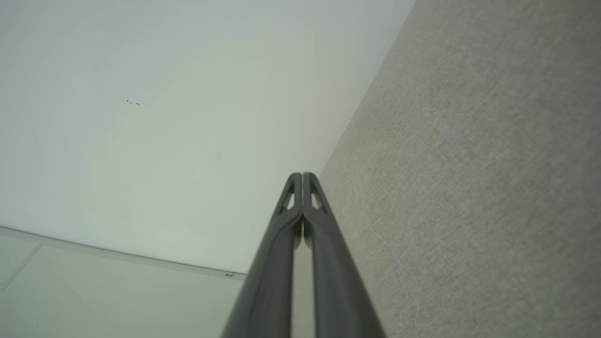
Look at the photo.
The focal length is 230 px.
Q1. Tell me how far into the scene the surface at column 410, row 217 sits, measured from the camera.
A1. 20.1cm.

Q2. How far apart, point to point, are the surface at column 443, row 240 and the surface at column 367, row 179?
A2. 13.0cm.

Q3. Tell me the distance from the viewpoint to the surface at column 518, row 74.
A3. 14.7cm.

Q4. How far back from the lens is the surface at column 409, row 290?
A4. 18.1cm.

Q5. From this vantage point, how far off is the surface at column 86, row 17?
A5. 48.6cm.

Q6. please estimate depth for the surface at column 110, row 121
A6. 62.0cm.

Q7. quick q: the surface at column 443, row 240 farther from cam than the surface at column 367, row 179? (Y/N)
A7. N.

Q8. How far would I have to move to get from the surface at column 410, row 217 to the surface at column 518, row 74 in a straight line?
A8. 12.9cm.

